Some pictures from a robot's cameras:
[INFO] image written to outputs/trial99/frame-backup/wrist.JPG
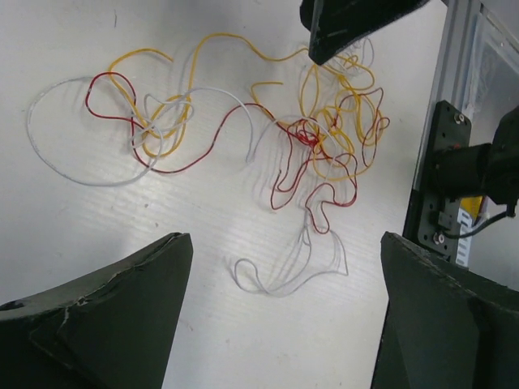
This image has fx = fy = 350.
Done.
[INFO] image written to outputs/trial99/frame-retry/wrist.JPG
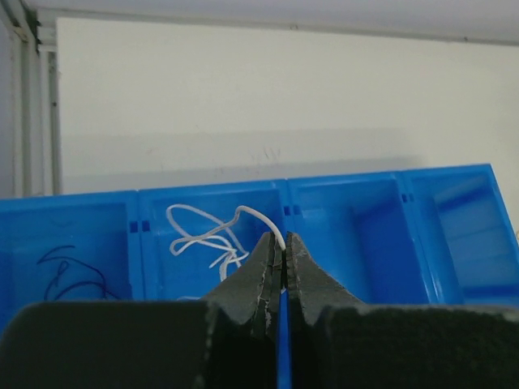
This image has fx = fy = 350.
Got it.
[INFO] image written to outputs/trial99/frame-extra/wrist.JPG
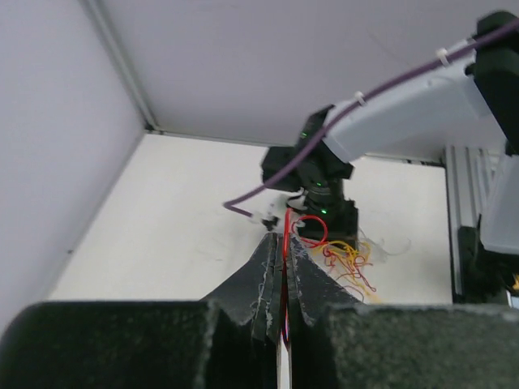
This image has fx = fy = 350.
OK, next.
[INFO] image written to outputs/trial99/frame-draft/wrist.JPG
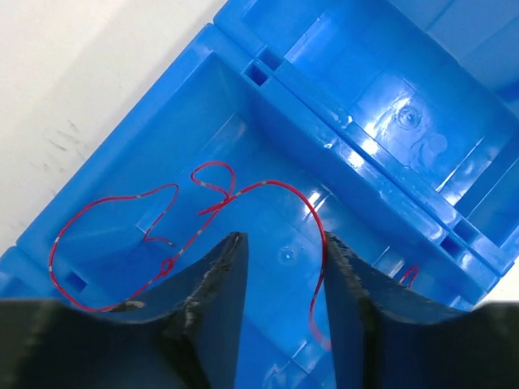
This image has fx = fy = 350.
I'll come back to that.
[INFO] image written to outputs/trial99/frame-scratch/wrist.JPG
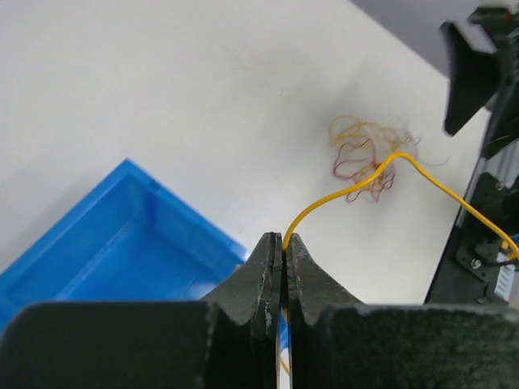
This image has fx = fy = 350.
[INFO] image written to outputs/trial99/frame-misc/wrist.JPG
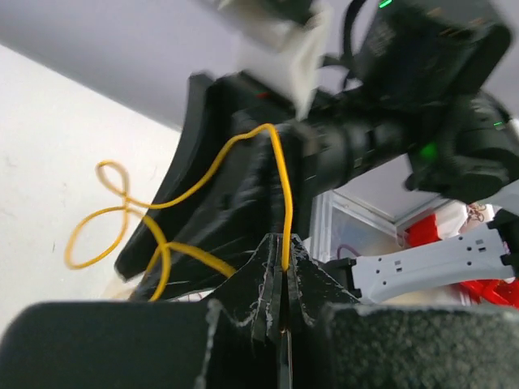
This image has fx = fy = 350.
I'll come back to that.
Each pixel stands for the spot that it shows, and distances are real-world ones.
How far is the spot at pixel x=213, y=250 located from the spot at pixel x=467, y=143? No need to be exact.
7 inches.
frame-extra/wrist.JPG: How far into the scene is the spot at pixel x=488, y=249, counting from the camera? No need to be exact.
18 inches.
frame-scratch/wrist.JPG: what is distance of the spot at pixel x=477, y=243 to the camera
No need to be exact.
21 inches.
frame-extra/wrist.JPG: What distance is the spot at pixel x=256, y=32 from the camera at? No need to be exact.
26 inches.
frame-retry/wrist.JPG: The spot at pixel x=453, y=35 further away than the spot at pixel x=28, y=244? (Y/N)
Y.
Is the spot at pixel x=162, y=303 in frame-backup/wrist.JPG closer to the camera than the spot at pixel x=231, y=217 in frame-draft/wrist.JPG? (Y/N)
Y.
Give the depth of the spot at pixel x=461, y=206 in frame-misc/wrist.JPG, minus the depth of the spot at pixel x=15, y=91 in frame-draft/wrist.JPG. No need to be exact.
17 inches.
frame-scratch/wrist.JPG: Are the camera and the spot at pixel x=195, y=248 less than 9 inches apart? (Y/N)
N.
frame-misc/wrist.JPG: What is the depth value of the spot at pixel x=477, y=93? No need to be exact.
8 inches.
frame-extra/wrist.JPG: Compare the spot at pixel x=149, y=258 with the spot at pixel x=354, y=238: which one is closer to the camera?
The spot at pixel x=354, y=238.
